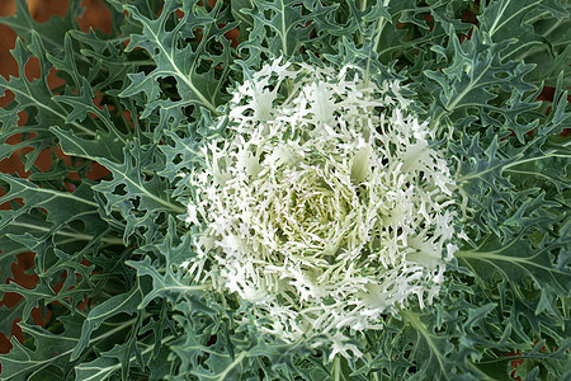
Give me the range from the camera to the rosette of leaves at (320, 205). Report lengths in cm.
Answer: That's 54.1 cm.
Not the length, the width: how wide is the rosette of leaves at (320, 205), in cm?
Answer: Close to 15.7 cm.
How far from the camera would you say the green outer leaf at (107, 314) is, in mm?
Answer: Looks like 532 mm.
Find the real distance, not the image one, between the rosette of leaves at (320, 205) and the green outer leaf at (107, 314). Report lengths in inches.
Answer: About 5.7 in.
